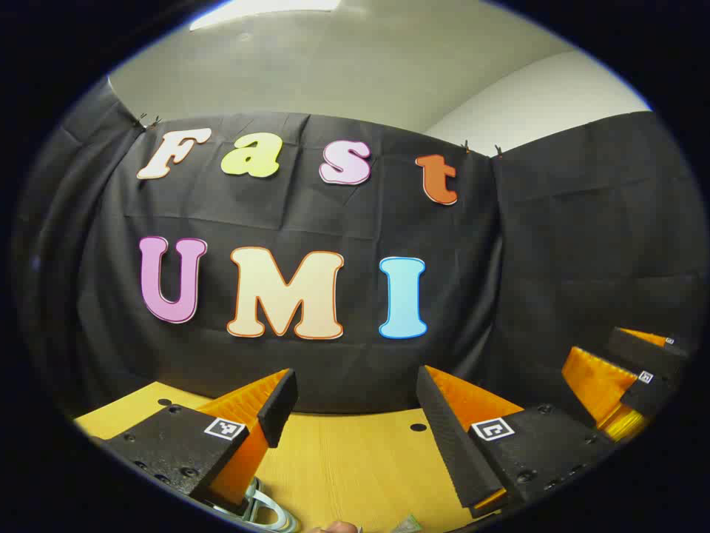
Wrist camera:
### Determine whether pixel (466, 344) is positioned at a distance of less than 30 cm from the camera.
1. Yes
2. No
2. No

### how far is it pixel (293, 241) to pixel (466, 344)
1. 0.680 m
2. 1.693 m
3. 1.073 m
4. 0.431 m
1. 0.680 m

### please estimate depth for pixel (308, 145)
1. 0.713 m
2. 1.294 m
1. 0.713 m

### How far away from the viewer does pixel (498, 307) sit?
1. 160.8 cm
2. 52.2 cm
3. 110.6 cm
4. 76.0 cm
4. 76.0 cm

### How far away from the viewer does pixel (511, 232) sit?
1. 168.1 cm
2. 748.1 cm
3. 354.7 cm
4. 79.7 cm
4. 79.7 cm

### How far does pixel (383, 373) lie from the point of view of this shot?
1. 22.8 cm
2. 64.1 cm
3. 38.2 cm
2. 64.1 cm

